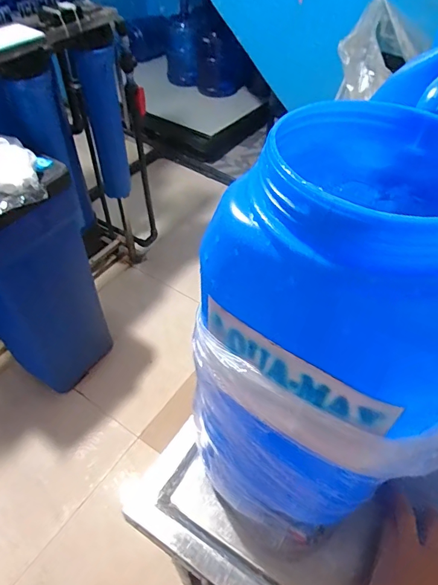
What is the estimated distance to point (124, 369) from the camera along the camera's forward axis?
1.548 m

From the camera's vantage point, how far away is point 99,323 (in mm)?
1488

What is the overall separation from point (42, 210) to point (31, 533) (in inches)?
37.03

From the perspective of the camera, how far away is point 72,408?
1486 millimetres

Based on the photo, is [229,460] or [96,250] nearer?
[229,460]

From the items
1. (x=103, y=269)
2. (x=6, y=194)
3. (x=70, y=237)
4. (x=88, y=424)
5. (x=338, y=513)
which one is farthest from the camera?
(x=103, y=269)

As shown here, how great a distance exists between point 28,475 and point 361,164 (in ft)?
4.729

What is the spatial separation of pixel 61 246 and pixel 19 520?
2.719 feet

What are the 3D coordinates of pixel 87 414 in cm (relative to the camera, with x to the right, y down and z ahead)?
(-46.4, 43.0, 147.9)

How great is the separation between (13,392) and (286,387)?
147.5 centimetres

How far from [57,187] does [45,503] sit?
0.945m

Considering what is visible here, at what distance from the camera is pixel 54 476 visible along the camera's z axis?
1.325 meters

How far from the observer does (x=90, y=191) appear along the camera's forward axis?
6.060 feet

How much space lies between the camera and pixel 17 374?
1.505m

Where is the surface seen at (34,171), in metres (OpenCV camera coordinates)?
(-0.439, -0.286, 0.999)

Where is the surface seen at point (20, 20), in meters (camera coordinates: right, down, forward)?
(-0.522, -0.715, 1.108)

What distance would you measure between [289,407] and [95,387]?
140.7 centimetres

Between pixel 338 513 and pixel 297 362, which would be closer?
pixel 297 362

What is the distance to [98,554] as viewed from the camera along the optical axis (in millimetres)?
1212

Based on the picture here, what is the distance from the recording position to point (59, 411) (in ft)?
4.847

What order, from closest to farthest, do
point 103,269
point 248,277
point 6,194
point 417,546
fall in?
point 248,277 → point 417,546 → point 6,194 → point 103,269

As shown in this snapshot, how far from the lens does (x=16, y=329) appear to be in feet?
3.997
